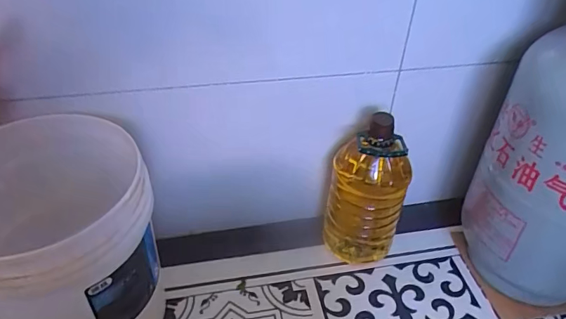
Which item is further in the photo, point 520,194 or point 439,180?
point 439,180

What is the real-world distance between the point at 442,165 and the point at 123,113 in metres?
0.701

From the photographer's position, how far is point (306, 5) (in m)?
0.455

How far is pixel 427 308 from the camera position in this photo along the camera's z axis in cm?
89.2

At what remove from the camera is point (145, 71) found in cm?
72.1

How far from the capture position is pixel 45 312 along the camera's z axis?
0.739m

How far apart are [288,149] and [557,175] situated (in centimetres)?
50.0

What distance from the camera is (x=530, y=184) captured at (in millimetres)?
703

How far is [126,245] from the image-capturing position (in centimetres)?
60.9

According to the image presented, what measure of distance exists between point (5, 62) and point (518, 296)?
1.030 metres

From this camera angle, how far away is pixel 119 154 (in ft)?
2.467

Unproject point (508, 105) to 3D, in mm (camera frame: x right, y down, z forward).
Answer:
(370, -89, 728)

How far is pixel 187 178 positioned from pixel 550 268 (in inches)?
28.98

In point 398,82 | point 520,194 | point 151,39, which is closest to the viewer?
point 151,39

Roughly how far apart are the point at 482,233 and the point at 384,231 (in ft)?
0.598

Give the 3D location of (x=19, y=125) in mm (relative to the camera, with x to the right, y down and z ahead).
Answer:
(-403, -52, 678)

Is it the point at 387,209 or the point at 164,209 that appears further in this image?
the point at 164,209

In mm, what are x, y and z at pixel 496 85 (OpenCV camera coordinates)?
(417, -144, 865)

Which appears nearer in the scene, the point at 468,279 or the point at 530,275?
the point at 530,275

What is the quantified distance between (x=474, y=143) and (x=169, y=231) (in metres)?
0.763

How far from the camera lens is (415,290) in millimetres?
924

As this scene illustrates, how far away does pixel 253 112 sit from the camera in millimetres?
844

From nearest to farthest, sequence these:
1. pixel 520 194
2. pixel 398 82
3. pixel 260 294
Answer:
1. pixel 520 194
2. pixel 398 82
3. pixel 260 294
